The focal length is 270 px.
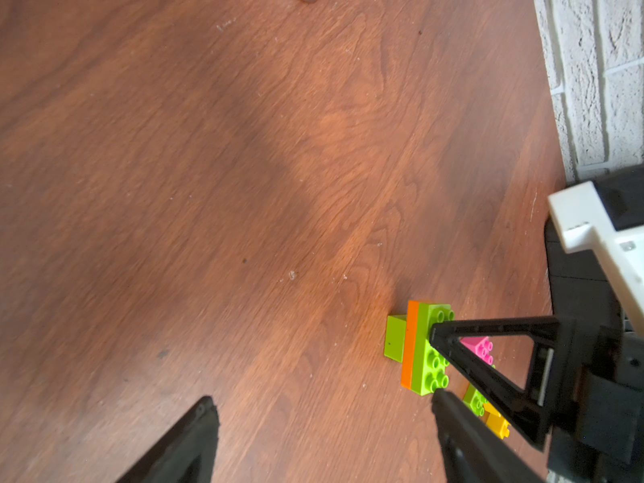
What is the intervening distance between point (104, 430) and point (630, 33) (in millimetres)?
718

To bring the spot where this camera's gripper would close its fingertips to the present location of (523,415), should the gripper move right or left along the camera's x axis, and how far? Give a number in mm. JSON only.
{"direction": "right", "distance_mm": 112}

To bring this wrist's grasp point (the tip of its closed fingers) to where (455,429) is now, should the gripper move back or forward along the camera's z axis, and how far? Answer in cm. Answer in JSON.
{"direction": "back", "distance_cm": 1.8}

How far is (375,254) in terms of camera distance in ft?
0.708

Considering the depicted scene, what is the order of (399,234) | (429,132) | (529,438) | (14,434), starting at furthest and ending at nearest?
(429,132) > (399,234) > (529,438) > (14,434)

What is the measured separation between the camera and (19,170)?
0.104 meters

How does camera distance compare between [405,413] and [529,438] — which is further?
[405,413]

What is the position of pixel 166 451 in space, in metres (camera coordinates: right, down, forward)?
(-0.039, 0.049, 0.067)

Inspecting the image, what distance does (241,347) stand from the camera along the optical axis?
154mm

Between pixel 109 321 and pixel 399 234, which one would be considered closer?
pixel 109 321

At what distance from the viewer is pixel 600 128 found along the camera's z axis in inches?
19.18

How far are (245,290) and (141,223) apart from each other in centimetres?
5.9

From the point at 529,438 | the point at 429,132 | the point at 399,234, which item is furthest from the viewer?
the point at 429,132

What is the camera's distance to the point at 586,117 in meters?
0.487

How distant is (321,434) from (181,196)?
0.569 ft

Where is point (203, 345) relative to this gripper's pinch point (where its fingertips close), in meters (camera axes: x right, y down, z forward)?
(-0.065, -0.002, 0.049)

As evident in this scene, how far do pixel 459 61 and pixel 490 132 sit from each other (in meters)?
0.092

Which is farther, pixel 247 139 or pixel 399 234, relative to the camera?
pixel 399 234

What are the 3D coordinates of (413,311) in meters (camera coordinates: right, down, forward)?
(0.072, 0.052, 0.211)

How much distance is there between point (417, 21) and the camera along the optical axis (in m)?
0.239

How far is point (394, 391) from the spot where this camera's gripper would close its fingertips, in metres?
0.169

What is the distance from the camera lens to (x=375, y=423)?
22.2 cm

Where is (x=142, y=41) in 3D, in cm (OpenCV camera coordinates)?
(-7.9, -8.3, 12.5)

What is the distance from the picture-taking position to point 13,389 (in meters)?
0.103

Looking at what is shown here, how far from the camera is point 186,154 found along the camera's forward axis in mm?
136

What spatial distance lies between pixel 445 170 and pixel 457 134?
43 mm

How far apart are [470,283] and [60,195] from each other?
0.344 m
